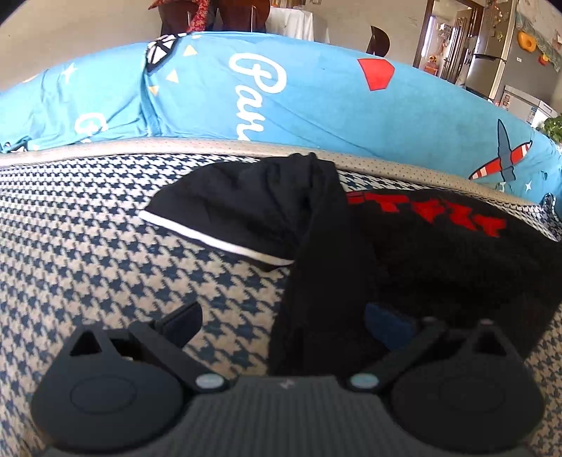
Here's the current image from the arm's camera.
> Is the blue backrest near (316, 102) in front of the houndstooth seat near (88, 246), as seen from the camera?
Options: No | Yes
No
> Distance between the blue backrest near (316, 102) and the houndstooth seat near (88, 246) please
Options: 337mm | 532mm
337mm
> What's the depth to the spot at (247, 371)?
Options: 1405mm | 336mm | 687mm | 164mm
164mm
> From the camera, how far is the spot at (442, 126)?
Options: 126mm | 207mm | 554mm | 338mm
338mm
